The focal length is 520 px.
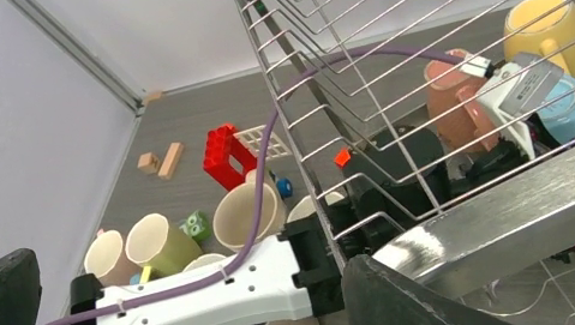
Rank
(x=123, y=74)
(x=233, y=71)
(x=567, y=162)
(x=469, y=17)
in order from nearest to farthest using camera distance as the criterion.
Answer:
(x=567, y=162) → (x=469, y=17) → (x=233, y=71) → (x=123, y=74)

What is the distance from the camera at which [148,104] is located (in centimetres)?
117.2

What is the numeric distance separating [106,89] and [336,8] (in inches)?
22.45

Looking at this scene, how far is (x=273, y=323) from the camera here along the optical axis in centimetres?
56.7

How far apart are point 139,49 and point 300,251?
0.78 metres

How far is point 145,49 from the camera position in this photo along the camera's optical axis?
1077 millimetres

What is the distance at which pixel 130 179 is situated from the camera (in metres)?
1.05

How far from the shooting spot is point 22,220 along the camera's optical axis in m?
0.95

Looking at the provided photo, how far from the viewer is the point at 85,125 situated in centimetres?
111.4

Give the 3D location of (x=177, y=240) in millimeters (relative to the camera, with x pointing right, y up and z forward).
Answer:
(-163, -115, 746)

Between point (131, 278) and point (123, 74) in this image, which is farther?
point (123, 74)

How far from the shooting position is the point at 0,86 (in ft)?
3.10

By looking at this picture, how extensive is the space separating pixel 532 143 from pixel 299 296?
0.20 m

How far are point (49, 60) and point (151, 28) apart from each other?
0.24 meters

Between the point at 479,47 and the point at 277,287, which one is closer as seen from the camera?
the point at 277,287

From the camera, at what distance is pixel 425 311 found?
101 mm

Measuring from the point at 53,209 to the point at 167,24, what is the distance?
1.453 ft

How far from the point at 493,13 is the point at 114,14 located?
2.180 feet

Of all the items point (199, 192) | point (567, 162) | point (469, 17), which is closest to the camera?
point (567, 162)

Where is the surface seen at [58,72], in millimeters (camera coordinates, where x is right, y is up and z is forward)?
(-491, 195, 1064)

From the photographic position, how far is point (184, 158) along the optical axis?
99.4 cm

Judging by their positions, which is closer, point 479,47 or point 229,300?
point 229,300

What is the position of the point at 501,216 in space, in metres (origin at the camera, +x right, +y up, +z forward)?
(0.075, -0.020, 0.199)
